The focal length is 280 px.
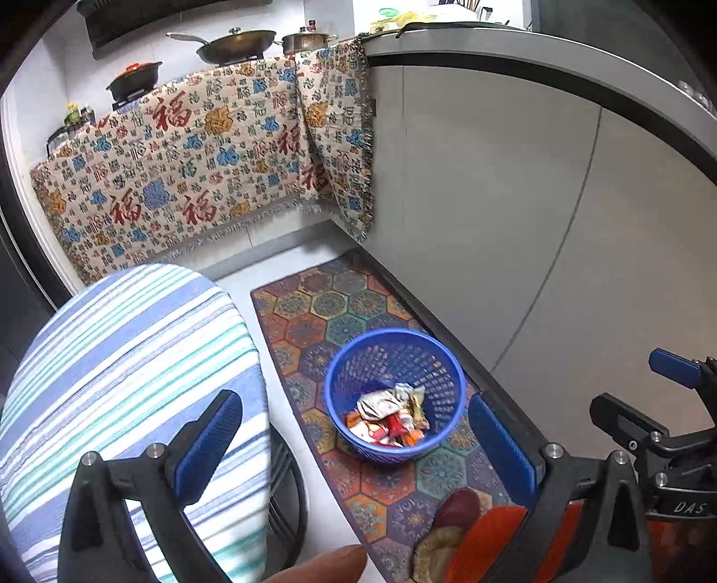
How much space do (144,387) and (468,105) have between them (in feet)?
2.132

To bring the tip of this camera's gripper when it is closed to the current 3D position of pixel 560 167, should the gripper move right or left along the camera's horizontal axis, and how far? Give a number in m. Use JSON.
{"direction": "right", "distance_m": 0.307}

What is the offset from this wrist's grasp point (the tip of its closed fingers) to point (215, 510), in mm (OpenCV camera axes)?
(-115, 134, 30)

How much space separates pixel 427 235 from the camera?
646 mm

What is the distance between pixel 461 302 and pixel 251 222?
79.2 centimetres

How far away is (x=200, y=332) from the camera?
0.970ft

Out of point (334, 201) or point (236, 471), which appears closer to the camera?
point (236, 471)

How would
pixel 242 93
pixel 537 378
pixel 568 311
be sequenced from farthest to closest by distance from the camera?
pixel 242 93, pixel 537 378, pixel 568 311

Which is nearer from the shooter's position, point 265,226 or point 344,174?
point 344,174

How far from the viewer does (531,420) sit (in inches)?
20.99

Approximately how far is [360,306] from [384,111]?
2.029ft

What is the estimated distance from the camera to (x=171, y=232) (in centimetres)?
77.1

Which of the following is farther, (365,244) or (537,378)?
(365,244)

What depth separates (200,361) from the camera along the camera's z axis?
268 mm

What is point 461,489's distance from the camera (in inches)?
19.50

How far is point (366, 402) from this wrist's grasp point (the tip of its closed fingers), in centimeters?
51.2

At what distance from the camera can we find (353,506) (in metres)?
0.514

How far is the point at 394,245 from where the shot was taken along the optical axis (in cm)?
80.1

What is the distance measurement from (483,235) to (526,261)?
106 millimetres

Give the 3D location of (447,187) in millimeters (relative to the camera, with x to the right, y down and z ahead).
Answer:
(197, -254, 517)

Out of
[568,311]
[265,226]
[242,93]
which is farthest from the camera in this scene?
[265,226]

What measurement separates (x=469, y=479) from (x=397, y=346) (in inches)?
15.21

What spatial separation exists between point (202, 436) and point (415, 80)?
2.136 ft

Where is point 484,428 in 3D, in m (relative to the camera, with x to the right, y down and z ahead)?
(0.048, 0.044, 0.085)

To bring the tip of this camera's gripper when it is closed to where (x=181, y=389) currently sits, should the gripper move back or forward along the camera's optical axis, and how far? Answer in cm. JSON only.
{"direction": "forward", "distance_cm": 11.1}

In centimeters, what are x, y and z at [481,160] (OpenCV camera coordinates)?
(23.1, -26.7, 40.7)

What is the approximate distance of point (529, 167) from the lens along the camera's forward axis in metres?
0.329
